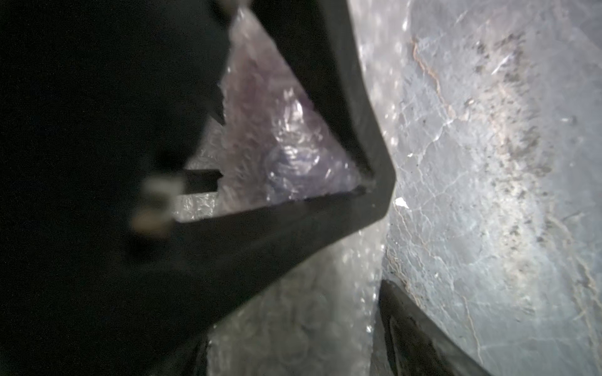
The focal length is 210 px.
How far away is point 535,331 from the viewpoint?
8.8 cm

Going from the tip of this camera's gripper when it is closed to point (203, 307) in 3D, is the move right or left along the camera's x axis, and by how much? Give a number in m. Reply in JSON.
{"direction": "left", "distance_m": 0.020}

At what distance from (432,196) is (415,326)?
5.6cm

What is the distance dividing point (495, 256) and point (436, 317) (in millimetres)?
38

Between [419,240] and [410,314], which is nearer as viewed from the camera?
[410,314]

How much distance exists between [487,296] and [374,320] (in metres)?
0.054

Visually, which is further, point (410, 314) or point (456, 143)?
point (456, 143)

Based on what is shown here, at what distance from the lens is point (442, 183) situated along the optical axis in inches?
3.89

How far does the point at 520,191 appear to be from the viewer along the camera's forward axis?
0.089 meters

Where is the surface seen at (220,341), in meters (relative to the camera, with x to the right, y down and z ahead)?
(-0.030, 0.057, 0.080)

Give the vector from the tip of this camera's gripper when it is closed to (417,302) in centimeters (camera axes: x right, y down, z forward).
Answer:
(5.7, 0.5, 0.7)

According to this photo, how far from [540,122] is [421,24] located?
2.53 inches

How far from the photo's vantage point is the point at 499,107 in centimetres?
9.1

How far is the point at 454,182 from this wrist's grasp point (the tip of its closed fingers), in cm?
8.7

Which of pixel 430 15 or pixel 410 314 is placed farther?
pixel 430 15

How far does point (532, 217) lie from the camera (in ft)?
0.288

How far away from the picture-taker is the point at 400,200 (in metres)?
0.105

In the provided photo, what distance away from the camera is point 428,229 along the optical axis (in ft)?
0.331

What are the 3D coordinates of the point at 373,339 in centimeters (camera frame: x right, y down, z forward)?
(3.4, 6.9, 9.8)

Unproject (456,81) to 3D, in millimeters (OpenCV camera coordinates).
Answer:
(72, -43, 97)

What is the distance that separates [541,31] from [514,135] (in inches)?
1.60

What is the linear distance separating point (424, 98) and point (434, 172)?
0.111ft

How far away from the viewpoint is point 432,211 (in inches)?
3.95

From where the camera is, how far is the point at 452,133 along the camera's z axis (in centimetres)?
9.7
